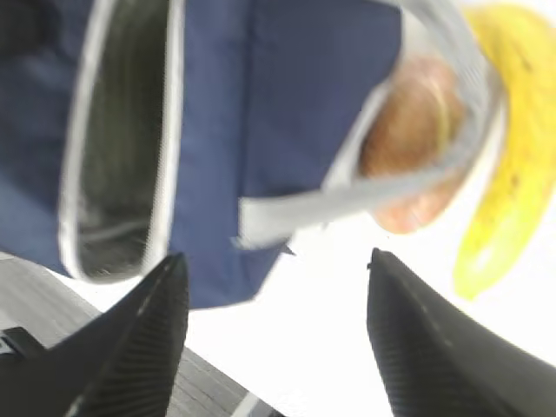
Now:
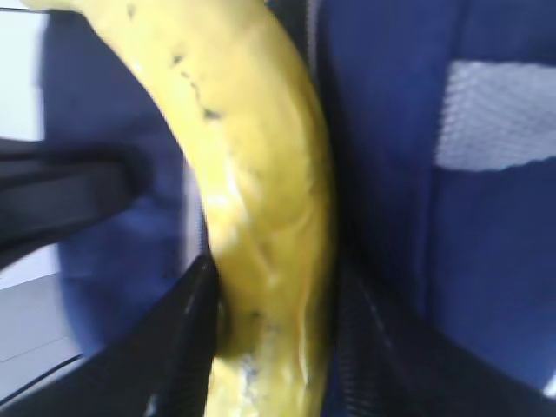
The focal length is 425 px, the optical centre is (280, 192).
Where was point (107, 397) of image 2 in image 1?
on the gripper
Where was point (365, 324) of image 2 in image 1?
on the gripper
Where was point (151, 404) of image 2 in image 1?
on the gripper
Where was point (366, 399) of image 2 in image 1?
on the gripper
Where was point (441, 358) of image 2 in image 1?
on the gripper
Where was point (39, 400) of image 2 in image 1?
on the gripper
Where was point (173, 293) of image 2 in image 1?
on the gripper
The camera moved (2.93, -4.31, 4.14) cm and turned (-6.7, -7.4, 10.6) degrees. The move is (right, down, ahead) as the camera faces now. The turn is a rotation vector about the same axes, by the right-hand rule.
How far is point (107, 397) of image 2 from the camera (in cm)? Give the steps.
In image 1: it moves with the camera, so can't triangulate
Depth by eye: about 6.0 cm
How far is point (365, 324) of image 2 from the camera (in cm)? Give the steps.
In image 1: it moves with the camera, so can't triangulate
Depth by eye: about 8.8 cm
